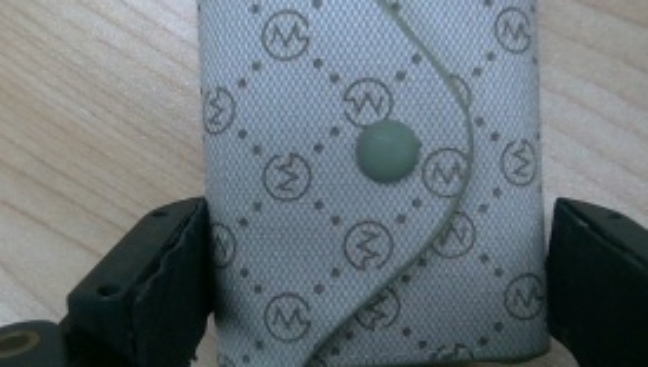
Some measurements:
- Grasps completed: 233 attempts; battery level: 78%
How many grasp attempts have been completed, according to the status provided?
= A total of 233 grasp attempts have been completed.
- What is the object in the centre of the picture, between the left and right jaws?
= It is a patterned wallet or pouch with a curved flap.
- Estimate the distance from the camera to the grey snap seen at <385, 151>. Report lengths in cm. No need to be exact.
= 8
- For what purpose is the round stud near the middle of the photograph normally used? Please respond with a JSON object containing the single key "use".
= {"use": "fastening a flap closed"}
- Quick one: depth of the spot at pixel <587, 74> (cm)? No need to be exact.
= 11
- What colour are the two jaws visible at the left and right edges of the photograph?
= The two jaws are black.
